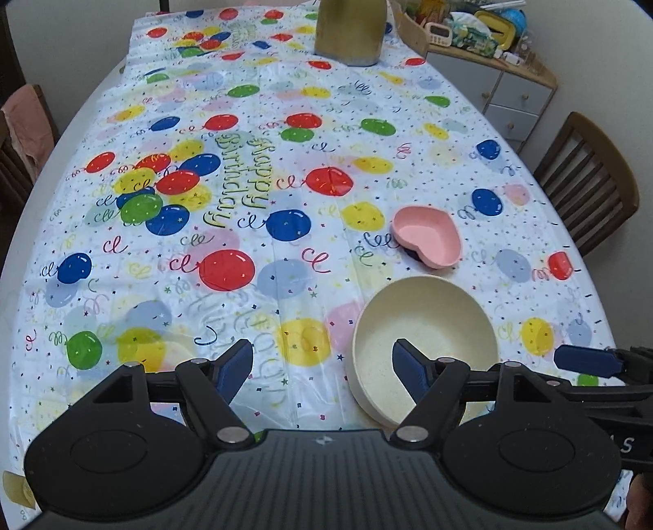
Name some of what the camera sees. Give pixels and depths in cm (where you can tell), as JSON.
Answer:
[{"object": "round cream bowl", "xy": [424, 347]}, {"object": "gold thermos jug", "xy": [349, 32], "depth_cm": 45.0}, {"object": "pink heart-shaped dish", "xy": [427, 236], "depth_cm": 30.0}]

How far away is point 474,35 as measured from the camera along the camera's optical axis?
0.596m

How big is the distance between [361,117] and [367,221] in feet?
0.648

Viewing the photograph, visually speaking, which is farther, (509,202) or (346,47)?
(346,47)

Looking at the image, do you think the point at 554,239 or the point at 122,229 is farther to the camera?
the point at 554,239

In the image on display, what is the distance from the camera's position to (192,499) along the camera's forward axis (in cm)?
3.9

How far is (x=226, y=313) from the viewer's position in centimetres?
24.5

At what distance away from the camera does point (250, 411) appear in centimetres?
20.8

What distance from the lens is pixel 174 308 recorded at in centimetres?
24.2

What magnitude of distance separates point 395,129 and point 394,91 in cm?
12.2

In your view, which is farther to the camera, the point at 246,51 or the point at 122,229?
the point at 246,51

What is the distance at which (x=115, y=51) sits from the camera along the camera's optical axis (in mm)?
601

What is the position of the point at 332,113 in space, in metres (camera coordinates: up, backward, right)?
(0.229, -0.401, 0.014)

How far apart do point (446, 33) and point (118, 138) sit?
0.813m

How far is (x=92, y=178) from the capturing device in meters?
0.312

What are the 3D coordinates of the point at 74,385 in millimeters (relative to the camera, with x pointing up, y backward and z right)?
(-103, -192, -224)

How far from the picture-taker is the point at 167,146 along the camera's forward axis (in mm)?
344

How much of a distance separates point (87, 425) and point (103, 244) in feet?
0.943
